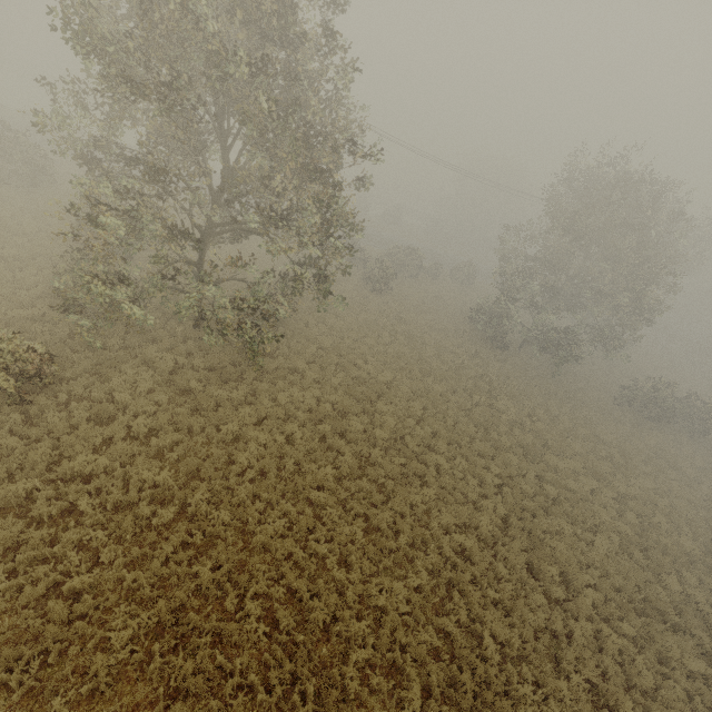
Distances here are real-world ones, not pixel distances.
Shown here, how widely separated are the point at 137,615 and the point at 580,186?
30.2 meters

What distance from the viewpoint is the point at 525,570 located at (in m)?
12.1

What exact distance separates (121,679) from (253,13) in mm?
15599

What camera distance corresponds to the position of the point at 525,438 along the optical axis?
19078mm

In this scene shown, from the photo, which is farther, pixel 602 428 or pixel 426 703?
pixel 602 428

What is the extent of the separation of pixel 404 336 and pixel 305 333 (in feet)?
25.6

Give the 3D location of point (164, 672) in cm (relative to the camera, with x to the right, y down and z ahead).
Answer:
(-397, 655, 737)

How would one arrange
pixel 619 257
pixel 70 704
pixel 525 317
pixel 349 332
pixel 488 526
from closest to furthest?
1. pixel 70 704
2. pixel 488 526
3. pixel 349 332
4. pixel 619 257
5. pixel 525 317

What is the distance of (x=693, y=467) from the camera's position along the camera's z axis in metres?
23.5

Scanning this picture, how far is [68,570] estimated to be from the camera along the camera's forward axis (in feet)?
26.5

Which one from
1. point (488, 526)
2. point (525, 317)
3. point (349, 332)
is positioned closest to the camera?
point (488, 526)

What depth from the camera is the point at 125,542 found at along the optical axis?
8.84 meters

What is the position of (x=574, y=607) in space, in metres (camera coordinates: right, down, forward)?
(7.14, 8.23, 11.63)

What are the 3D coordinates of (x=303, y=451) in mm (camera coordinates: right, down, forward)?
(-1970, 3546, 13273)

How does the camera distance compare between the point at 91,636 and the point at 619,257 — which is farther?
the point at 619,257

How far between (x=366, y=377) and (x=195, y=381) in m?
8.37

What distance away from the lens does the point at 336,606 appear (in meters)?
9.42

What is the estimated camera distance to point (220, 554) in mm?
9352

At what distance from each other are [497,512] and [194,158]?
16.8 meters

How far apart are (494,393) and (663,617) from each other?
471 inches

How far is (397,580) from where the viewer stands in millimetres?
10703

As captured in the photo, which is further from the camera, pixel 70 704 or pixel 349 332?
pixel 349 332

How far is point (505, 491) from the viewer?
49.1 ft
